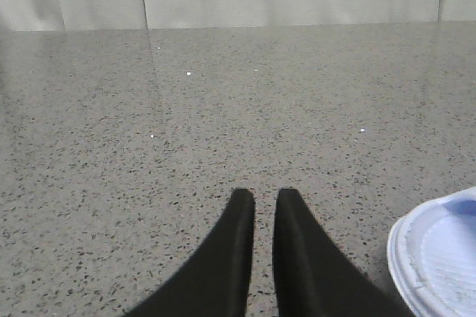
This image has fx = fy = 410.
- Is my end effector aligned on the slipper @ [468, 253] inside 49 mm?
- No.
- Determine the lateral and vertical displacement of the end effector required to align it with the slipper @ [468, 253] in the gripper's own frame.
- Right: 93 mm and down: 60 mm.
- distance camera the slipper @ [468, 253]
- About 190 mm.
